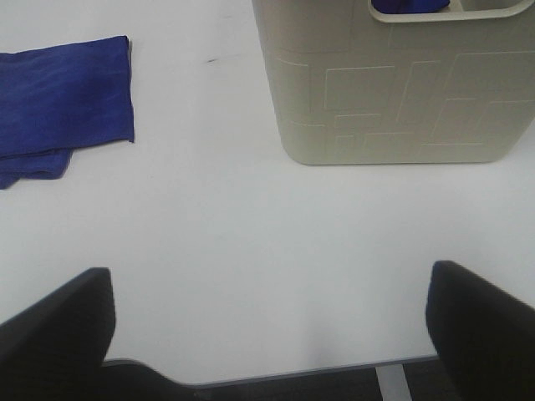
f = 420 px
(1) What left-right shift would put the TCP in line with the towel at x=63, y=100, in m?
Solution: Roughly 0.219 m to the left for the towel at x=63, y=100.
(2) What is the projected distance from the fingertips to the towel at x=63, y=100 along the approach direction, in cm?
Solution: 37.3 cm more.
